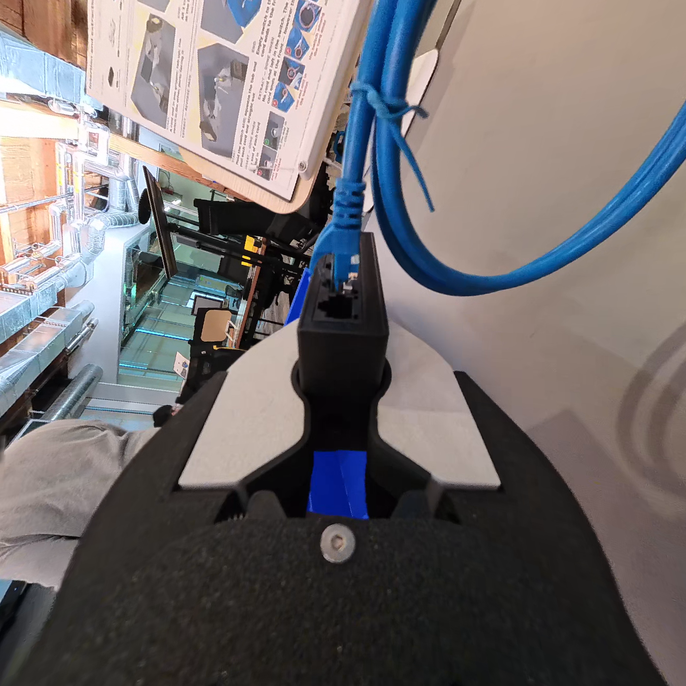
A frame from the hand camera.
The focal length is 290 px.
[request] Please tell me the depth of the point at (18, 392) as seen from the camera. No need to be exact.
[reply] 131 in
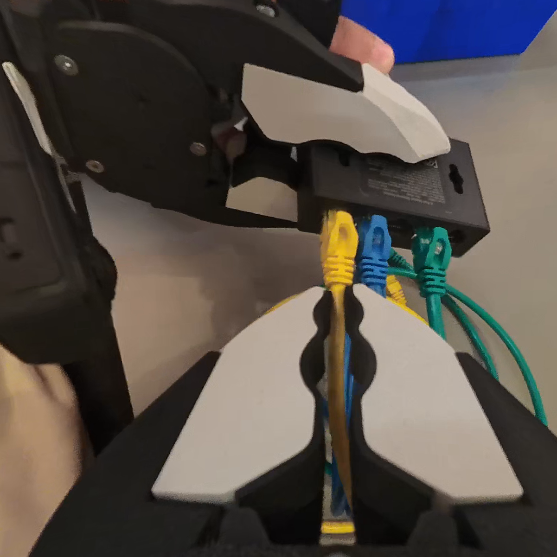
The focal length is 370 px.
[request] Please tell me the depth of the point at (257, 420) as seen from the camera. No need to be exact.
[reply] 3 in
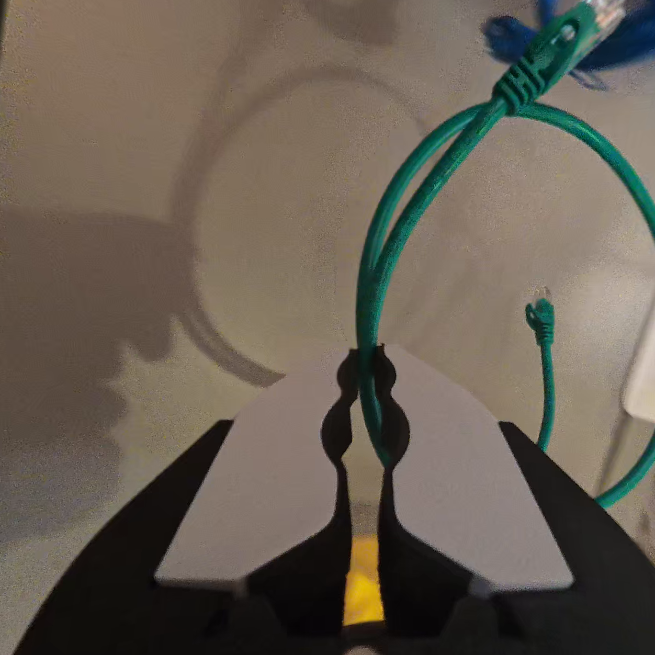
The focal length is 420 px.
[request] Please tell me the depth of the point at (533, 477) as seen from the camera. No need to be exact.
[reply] 3 in
